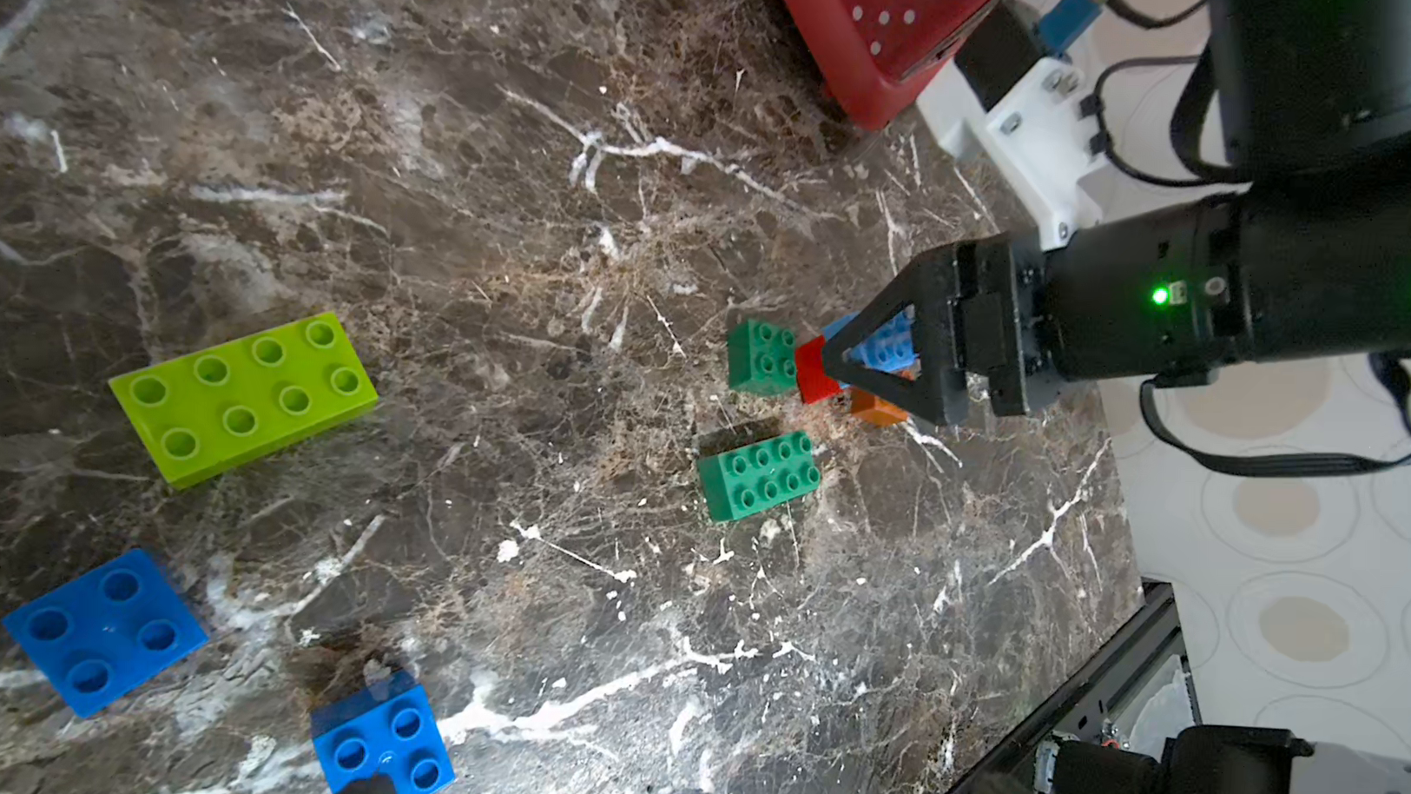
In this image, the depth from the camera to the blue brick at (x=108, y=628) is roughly 16.1 centimeters.
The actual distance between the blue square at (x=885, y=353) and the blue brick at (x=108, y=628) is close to 31.2 centimeters.
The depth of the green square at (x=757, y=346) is 31.0 centimeters.
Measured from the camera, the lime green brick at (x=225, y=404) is 18.1 centimeters away.
